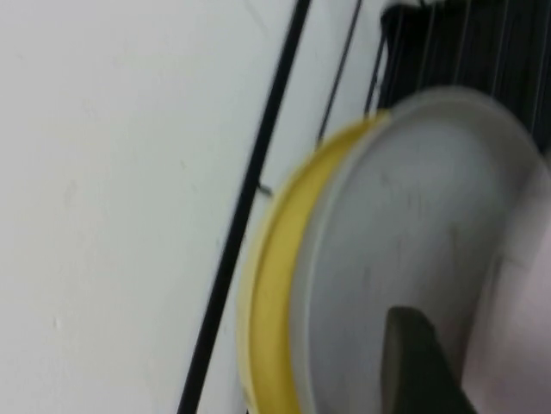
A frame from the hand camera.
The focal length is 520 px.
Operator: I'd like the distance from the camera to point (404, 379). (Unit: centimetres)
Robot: approximately 8.1cm
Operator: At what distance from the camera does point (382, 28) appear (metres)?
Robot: approximately 0.438m
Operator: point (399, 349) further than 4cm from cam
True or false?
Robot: true
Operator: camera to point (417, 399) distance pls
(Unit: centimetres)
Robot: approximately 7.6cm
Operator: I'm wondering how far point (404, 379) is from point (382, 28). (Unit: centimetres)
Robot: approximately 40.6cm
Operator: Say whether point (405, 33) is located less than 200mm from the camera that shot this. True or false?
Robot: false
